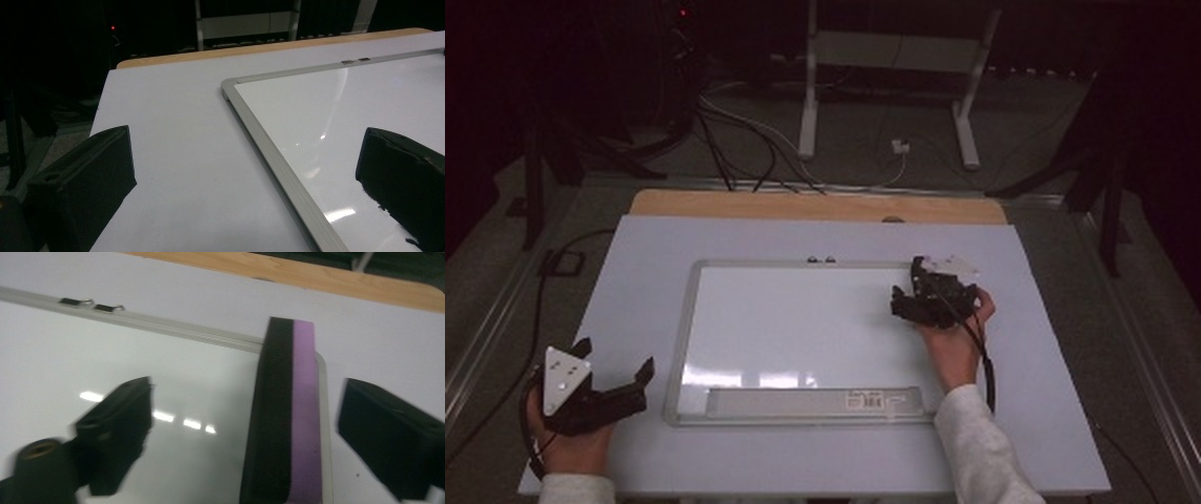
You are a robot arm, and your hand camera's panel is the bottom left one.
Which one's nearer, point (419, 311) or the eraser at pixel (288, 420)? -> eraser at pixel (288, 420)
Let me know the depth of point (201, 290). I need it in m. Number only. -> 0.252
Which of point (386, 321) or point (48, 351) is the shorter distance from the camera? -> point (48, 351)
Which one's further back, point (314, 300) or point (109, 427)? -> point (314, 300)
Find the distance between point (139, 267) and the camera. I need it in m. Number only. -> 0.270
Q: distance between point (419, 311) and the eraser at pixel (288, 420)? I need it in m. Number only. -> 0.262
